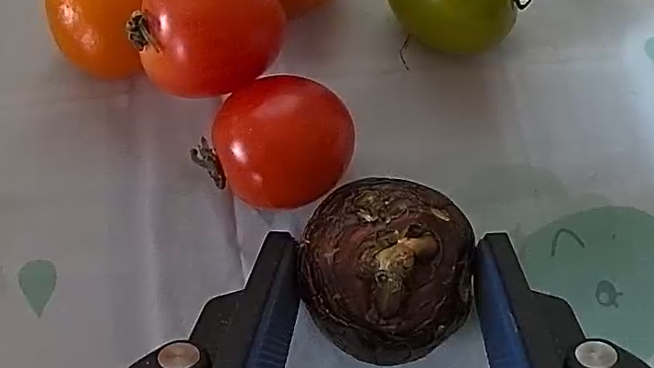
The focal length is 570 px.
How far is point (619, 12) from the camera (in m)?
0.17
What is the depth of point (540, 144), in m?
0.15
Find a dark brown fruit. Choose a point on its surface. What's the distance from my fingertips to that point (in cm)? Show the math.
Where the fingertips would meet: pixel (387, 251), depth ≈ 13.1 cm
Dark brown fruit: pixel (384, 277), depth ≈ 10.4 cm
Ahead = object depth − fingertip depth = 10.4 − 13.1 = -2.7 cm
Right of the fingertips ≈ -0.1 cm
Down from the fingertips ≈ -0.2 cm
Straight-line distance = √(ahead² + right² + down²) = √((-2.7)² + (-0.1)² + (-0.2)²) = 2.7 cm
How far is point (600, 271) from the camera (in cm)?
13.6
